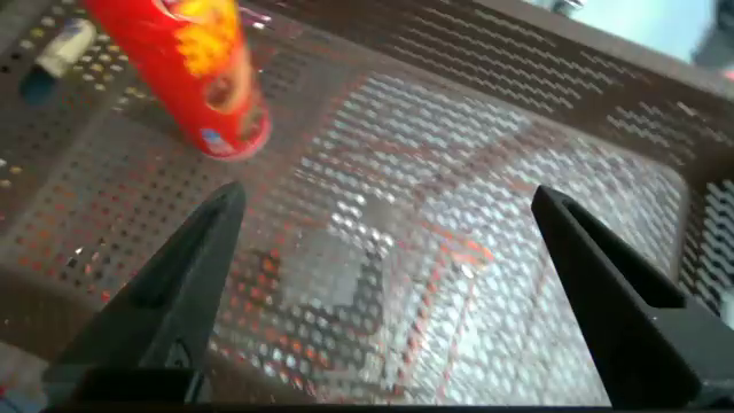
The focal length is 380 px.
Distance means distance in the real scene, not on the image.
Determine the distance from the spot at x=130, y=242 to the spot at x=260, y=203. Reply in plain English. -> ~10.2 centimeters
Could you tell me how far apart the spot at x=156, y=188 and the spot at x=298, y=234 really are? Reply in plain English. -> Straight line: 12.1 centimeters.
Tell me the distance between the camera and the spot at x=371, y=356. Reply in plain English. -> It's about 27.7 centimeters away.
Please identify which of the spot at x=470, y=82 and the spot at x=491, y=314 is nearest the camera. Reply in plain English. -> It's the spot at x=491, y=314.
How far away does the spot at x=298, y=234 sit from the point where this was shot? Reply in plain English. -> Around 30.3 centimeters.
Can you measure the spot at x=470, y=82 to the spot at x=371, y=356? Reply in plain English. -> approx 24.9 centimeters
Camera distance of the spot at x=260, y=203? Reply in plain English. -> The spot at x=260, y=203 sits about 30.6 centimeters away.
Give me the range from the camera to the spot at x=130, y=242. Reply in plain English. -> Estimated at 28.8 centimeters.
